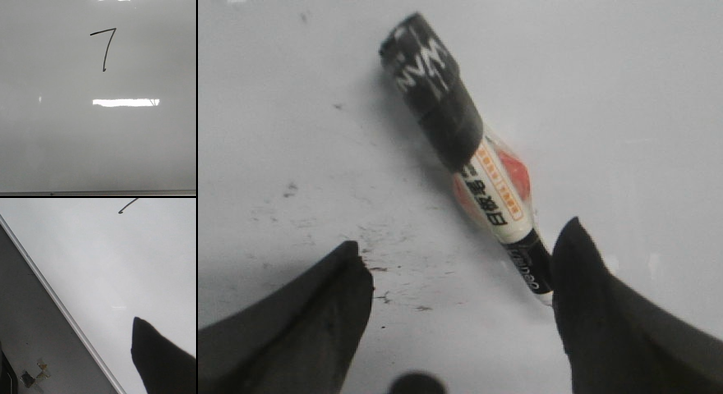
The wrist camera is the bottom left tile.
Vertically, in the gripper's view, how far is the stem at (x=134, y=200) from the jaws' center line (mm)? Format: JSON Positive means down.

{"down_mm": -77}

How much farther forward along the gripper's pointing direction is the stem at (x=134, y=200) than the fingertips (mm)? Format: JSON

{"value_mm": 264}

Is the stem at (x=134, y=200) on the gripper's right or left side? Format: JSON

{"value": "right"}

